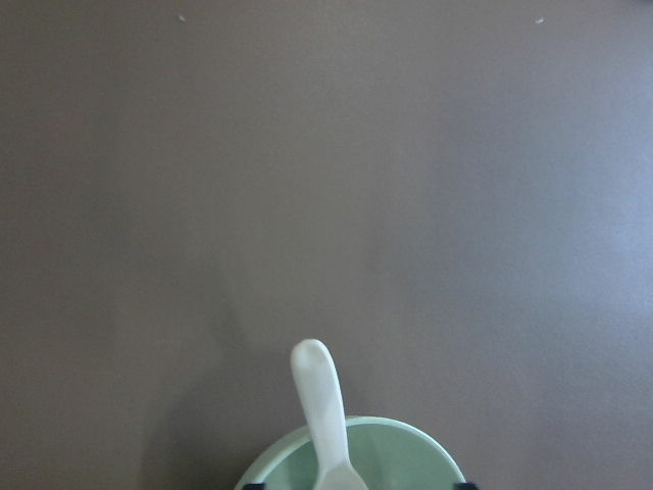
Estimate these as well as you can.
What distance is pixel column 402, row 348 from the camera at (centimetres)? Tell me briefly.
Somewhere near 29.4 centimetres.
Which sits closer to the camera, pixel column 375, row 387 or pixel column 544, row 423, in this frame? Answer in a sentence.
I'd say pixel column 375, row 387.
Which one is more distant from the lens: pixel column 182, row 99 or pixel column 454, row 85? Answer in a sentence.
The farther one is pixel column 454, row 85.
